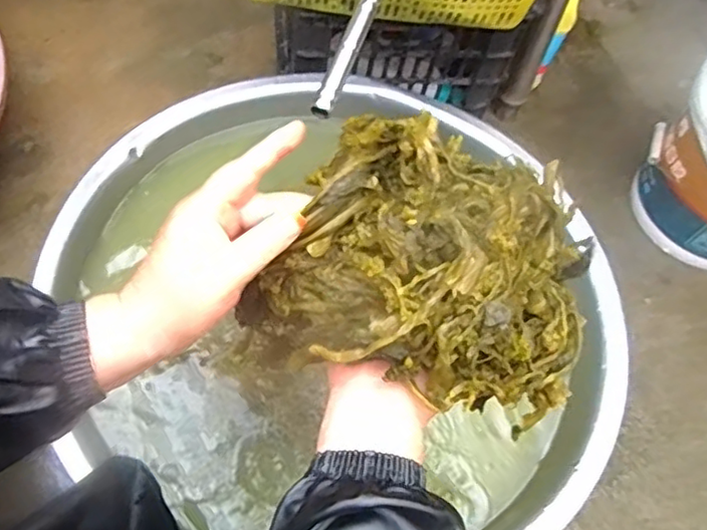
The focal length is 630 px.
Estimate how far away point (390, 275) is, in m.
0.343
